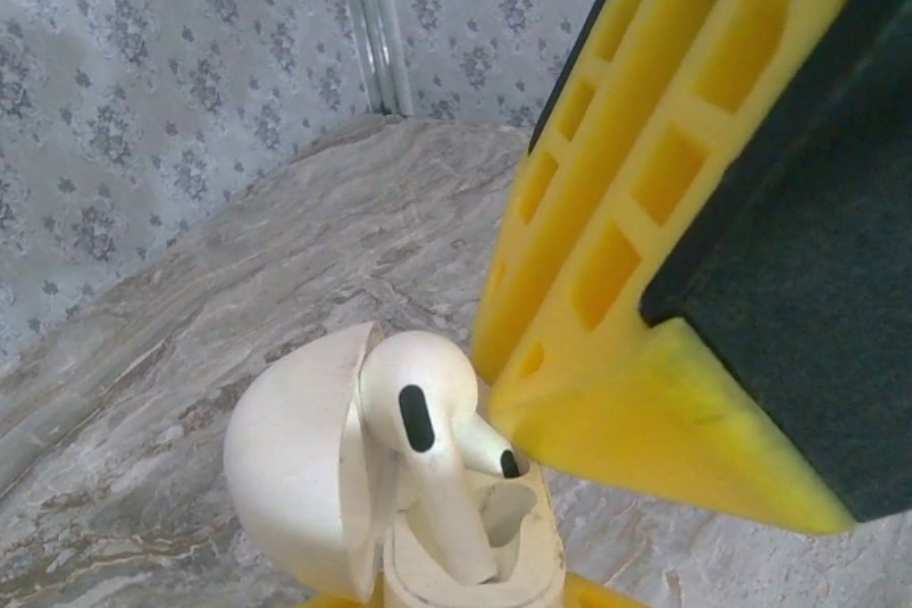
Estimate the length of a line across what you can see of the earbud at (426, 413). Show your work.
Actual size ≈ 2.5 cm
Edge pixels: (389, 338), (483, 526)
Size in pixels = √((483 - 389)² + (526 - 338)²) = 210 px
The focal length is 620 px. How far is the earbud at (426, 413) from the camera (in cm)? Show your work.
Distance = focal length · actual size / size in pixels = 620 · 2.5 / 210 = 7.4 cm
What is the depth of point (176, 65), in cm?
57.4
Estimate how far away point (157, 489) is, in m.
0.366
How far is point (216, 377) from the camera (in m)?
0.435
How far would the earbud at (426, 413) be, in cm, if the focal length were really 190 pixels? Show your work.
Distance = focal length · actual size / size in pixels = 190 · 2.5 / 210 = 2.3 cm
